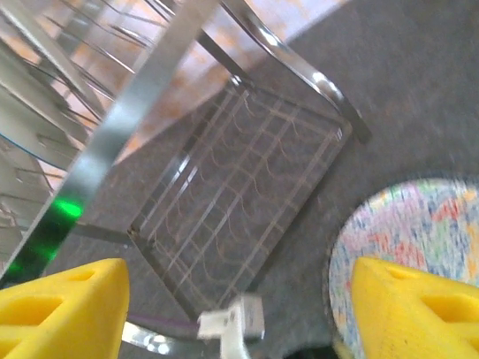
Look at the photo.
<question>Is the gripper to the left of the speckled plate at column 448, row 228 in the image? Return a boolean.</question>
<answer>true</answer>
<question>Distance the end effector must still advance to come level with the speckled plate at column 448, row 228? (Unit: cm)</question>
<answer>25.5</answer>
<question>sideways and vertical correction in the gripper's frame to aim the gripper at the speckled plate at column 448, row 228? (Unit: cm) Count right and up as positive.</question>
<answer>25.0, -19.7</answer>
